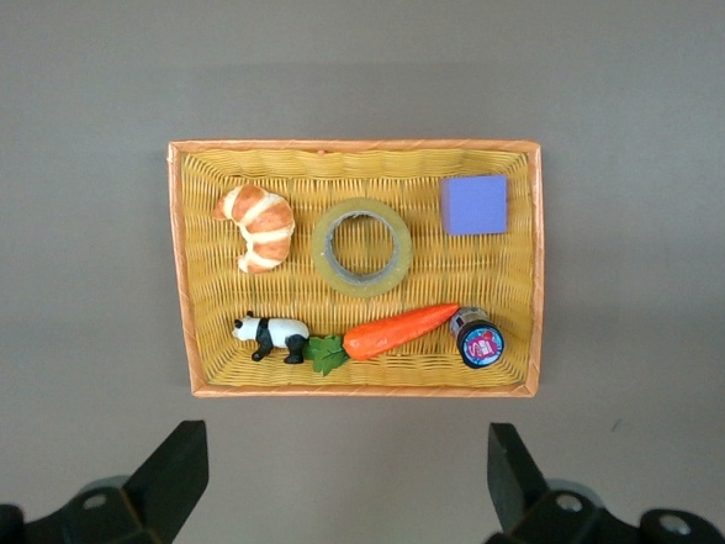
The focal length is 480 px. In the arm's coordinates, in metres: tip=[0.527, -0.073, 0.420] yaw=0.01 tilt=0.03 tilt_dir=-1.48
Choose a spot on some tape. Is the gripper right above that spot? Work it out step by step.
Tape: at (353, 284)
Where the gripper would land: (368, 285)
Error right in the image ~ -0.016 m
Error up in the image ~ 0.002 m
Image right, in the arm's axes = (cos(yaw), sin(yaw)) = (cos(0.01), sin(0.01)) = (1.000, 0.010)
Image up, in the arm's axes = (-sin(yaw), cos(yaw)) = (-0.010, 1.000)
Move = error right * image right + error up * image up = -0.016 * (1.000, 0.010) + 0.002 * (-0.010, 1.000) = (-0.016, 0.002) m
Target = tip + move = (0.527, -0.073) + (-0.016, 0.002) = (0.511, -0.071) m
Length of the move = sqrt((-0.016)**2 + 0.002**2) = 0.016 m
Lined up (within 0.02 m)? 0.016 < 0.02, so yes
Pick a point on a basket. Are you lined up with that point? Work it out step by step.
Basket: at (492, 272)
Where the gripper would land: (368, 285)
Error right in the image ~ 0.151 m
Error up in the image ~ 0.007 m
Image right, in the arm's axes = (cos(yaw), sin(yaw)) = (cos(0.01), sin(0.01)) = (1.000, 0.010)
Image up, in the arm's axes = (-sin(yaw), cos(yaw)) = (-0.010, 1.000)
Move = error right * image right + error up * image up = 0.151 * (1.000, 0.010) + 0.007 * (-0.010, 1.000) = (0.151, 0.009) m
Target = tip + move = (0.527, -0.073) + (0.151, 0.009) = (0.678, -0.064) m
Length of the move = sqrt(0.151**2 + 0.009**2) = 0.151 m
Lined up (within 0.02 m)? 0.151 >= 0.02, so no
